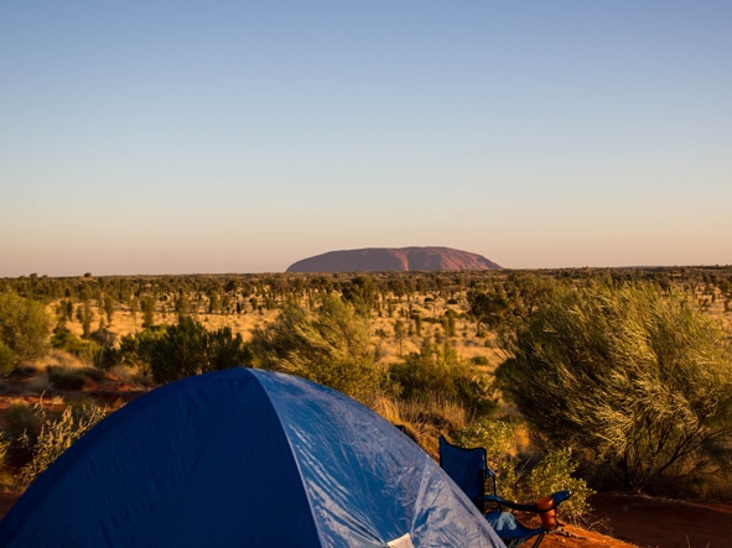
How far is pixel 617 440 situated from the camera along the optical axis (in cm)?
1002

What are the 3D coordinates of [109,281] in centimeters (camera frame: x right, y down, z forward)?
(-2960, 87, 8093)

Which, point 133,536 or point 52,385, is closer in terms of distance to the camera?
point 133,536

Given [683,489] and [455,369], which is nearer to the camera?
[683,489]

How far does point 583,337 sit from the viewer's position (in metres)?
10.4

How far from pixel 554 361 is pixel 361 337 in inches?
299

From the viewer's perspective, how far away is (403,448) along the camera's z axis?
5254 mm

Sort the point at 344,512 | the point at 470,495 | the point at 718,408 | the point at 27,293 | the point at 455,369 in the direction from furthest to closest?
1. the point at 27,293
2. the point at 455,369
3. the point at 718,408
4. the point at 470,495
5. the point at 344,512

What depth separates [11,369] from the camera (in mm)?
21169

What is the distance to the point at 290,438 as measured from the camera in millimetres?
4611

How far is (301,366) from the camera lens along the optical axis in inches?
657

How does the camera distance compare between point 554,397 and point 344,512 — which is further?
point 554,397

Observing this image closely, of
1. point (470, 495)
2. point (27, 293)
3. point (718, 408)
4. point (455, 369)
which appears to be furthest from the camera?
point (27, 293)

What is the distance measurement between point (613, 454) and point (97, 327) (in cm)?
3313

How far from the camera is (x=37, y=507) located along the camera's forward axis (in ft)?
16.0

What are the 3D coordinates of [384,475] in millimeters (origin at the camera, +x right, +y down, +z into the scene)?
(137, 1463, 4909)

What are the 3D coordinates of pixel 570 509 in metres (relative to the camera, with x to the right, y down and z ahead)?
(2.37, 2.73, 7.71)

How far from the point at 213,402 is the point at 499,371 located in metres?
7.73

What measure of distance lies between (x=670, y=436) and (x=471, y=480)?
537cm

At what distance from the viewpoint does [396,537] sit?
179 inches

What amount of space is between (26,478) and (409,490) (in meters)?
7.71

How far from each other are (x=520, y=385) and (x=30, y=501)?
783cm

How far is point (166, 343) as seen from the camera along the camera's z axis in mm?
18400
